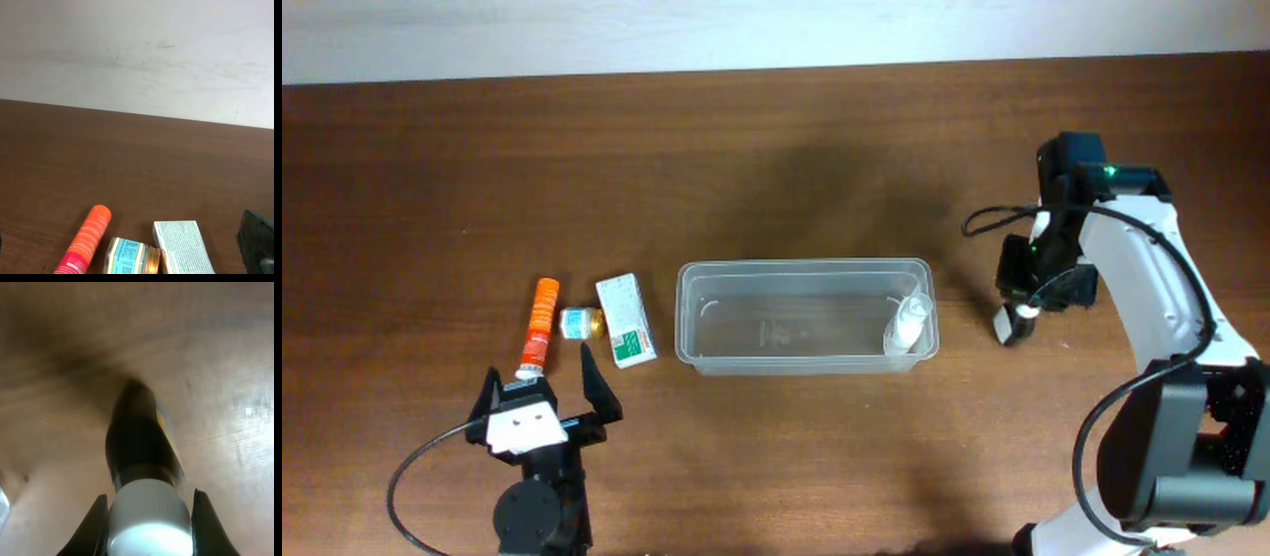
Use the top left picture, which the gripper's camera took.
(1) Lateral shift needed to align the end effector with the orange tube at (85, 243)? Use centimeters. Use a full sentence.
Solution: The off-center distance of the orange tube at (85, 243) from the gripper centerline is 3.9 cm to the left.
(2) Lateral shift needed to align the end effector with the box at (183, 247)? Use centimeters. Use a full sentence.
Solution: The off-center distance of the box at (183, 247) from the gripper centerline is 6.5 cm to the right.
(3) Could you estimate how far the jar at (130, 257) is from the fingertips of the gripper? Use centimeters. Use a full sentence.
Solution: Measured from the fingertips, the jar at (130, 257) is 16.5 cm away.
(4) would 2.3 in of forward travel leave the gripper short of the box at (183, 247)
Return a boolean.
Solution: true
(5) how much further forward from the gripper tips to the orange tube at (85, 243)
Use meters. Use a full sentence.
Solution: The approach-axis offset between the TCP and the orange tube at (85, 243) is 0.114 m.
